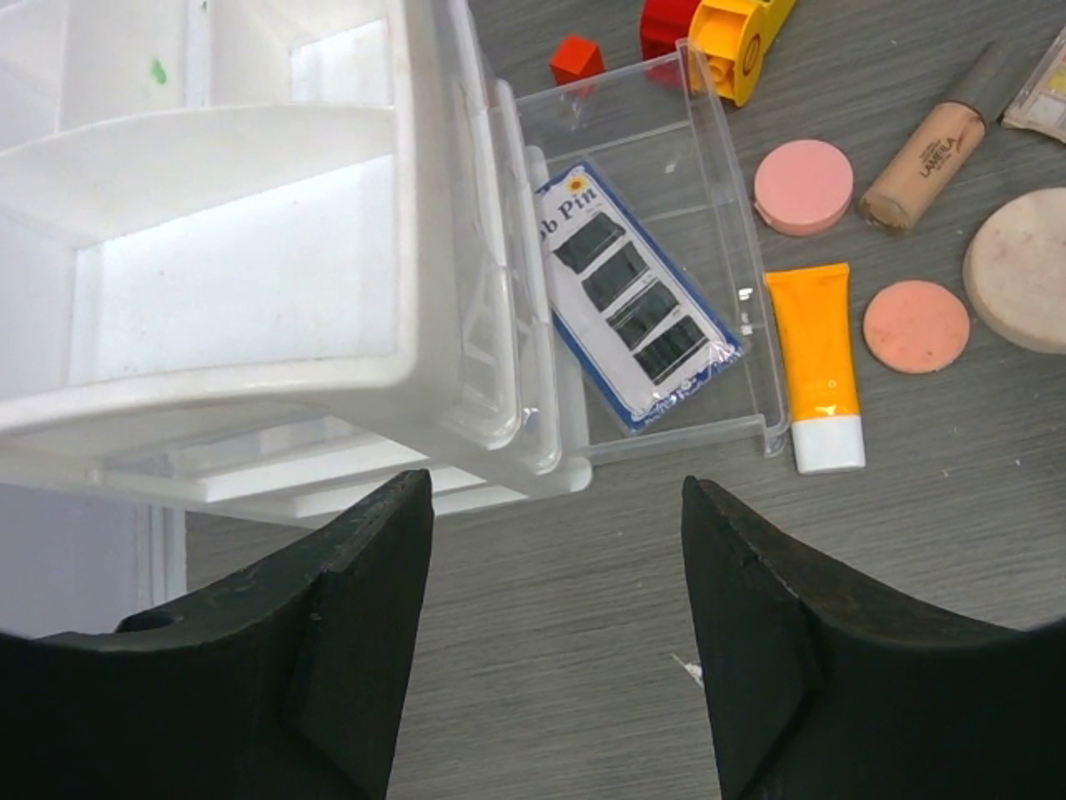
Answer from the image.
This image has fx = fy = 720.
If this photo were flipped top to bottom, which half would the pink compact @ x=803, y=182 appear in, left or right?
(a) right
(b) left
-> a
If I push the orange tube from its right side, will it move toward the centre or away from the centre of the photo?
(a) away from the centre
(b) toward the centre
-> b
